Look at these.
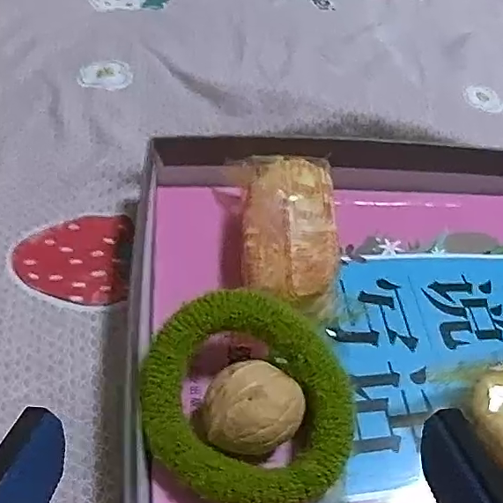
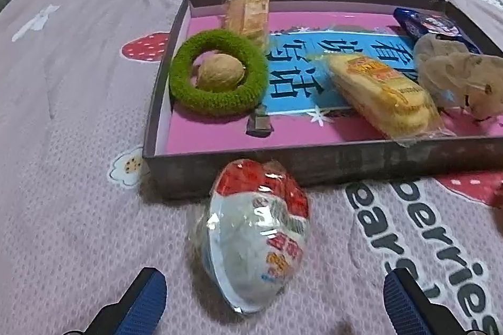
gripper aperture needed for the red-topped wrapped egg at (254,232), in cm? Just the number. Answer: 5
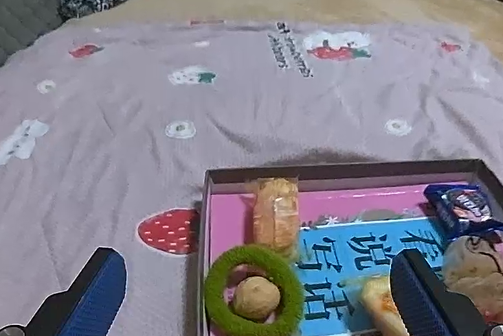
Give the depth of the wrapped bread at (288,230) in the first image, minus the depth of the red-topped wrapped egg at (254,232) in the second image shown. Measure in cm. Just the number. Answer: 10
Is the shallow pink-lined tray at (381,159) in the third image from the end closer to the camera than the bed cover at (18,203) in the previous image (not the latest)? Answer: No.
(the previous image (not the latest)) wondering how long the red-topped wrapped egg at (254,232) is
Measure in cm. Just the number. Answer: 6
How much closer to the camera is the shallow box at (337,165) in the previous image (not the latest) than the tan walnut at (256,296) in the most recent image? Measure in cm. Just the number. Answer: 9
